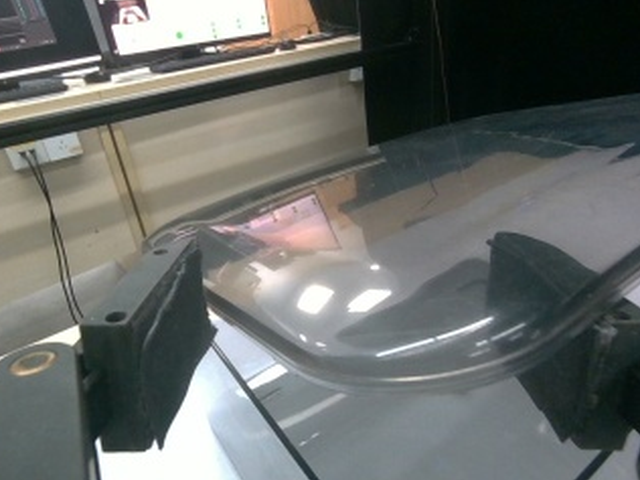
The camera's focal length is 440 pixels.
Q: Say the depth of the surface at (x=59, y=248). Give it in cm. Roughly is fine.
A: 121 cm
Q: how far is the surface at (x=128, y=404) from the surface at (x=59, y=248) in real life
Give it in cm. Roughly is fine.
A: 134 cm
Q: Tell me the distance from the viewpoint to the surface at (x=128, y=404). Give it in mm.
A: 69 mm
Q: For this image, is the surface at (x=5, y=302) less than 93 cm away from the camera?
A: no
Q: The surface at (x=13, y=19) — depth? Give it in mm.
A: 1263 mm
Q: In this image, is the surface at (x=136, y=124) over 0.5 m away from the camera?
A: yes
